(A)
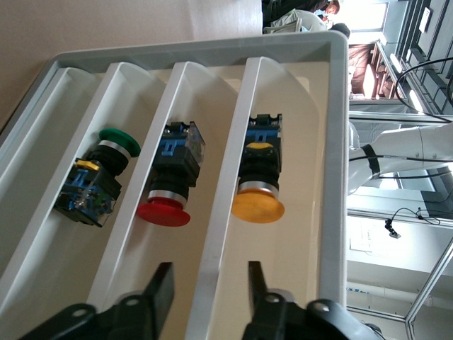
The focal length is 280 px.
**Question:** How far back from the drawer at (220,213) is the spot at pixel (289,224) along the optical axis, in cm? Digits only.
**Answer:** 5.5

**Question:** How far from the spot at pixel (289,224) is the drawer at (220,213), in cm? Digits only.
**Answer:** 7.8

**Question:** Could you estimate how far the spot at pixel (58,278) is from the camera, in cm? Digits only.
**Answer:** 20.4

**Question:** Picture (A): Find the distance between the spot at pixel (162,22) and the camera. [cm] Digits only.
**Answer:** 47.1

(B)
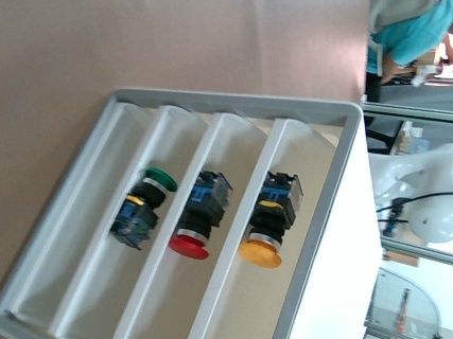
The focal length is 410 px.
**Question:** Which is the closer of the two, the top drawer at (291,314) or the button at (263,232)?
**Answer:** top drawer

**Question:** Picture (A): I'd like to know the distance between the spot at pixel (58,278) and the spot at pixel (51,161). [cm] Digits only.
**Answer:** 11.0

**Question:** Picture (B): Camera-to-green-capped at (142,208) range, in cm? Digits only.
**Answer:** 38.6

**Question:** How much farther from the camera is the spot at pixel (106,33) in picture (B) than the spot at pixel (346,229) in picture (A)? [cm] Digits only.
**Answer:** 32.0

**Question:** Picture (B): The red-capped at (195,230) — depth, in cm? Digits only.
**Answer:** 35.5

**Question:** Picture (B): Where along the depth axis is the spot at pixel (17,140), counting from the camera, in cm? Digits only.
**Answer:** 38.8

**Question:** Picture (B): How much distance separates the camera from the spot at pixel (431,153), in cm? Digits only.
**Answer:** 86.2

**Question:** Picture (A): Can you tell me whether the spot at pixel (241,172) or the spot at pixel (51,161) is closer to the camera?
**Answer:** spot at pixel (241,172)

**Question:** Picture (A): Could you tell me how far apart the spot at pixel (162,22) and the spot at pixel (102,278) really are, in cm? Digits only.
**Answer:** 44.7

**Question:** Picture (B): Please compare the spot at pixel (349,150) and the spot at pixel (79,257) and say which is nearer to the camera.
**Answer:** spot at pixel (349,150)

